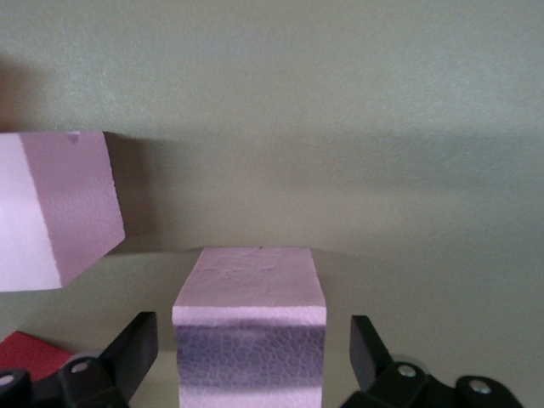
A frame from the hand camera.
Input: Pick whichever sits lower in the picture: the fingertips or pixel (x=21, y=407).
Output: Pixel (x=21, y=407).
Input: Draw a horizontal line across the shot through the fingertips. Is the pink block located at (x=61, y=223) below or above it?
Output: Above.
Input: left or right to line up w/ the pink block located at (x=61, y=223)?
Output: Left.
